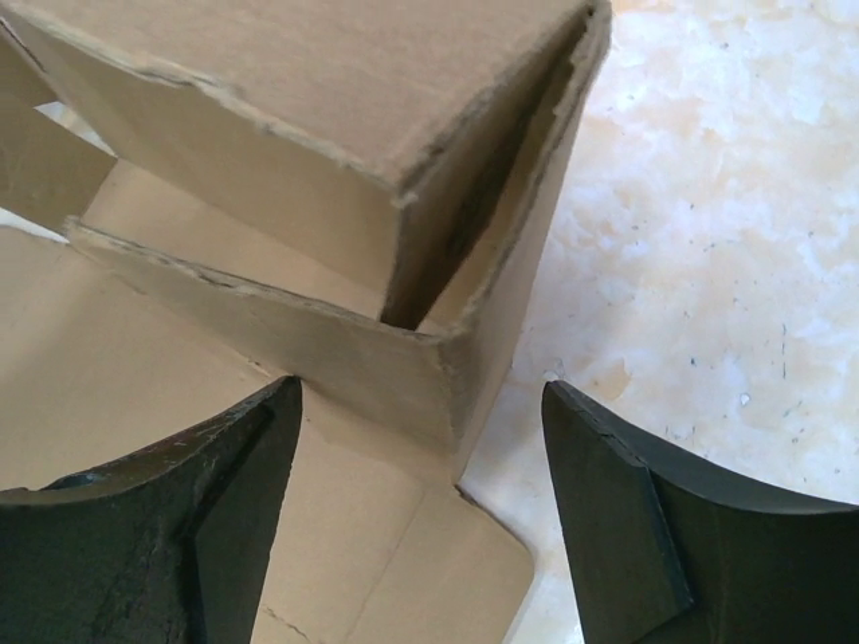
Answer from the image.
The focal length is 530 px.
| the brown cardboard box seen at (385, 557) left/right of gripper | left |
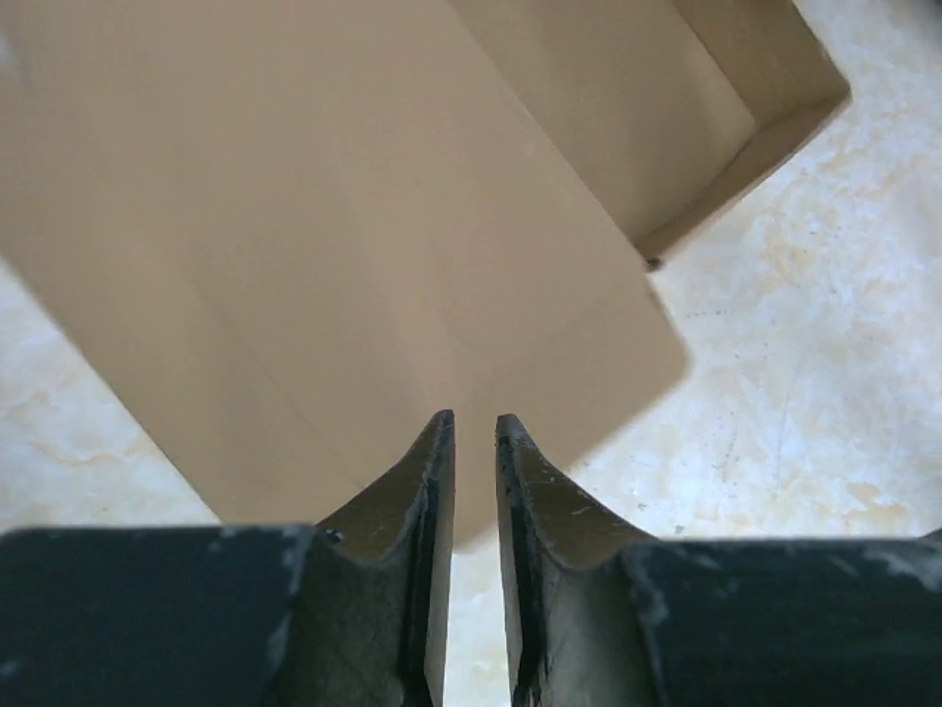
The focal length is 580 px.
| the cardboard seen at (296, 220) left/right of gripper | left |
